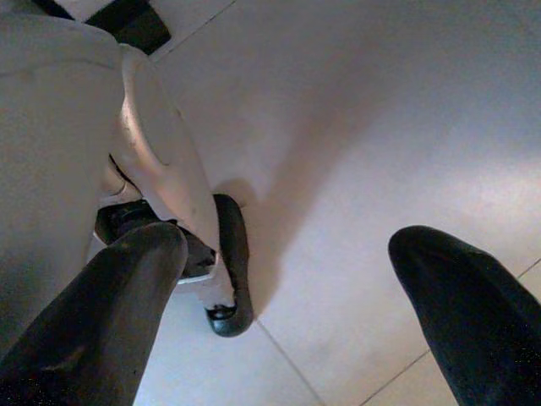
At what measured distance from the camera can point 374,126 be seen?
0.505 m

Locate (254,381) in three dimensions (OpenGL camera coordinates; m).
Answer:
(-0.023, -0.267, -0.499)

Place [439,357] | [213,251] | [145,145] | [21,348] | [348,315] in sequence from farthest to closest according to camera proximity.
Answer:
[348,315] → [213,251] → [145,145] → [439,357] → [21,348]

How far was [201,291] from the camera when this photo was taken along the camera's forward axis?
350 mm

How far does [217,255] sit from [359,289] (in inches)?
10.89

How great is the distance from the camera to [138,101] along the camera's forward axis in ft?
0.594

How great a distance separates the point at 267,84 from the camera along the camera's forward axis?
1.666 feet

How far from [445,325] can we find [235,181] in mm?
445

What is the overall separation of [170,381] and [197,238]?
35.3 centimetres

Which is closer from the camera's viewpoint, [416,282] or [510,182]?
[416,282]

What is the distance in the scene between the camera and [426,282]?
86 mm

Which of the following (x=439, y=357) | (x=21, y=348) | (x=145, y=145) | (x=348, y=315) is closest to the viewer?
(x=21, y=348)

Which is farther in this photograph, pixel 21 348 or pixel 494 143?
pixel 494 143

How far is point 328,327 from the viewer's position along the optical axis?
1.631 feet

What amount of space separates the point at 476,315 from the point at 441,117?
0.506 metres

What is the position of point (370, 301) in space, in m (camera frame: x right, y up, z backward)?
(0.144, -0.149, -0.494)

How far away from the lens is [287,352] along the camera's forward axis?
49.9cm

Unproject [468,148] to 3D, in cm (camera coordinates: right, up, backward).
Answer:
(29.1, 7.4, -50.2)

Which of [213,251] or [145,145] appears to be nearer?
[145,145]

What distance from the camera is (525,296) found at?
6.5 cm

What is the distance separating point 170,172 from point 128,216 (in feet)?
0.172

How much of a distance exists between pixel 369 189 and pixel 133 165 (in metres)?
0.385

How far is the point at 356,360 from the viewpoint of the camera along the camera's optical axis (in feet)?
1.616
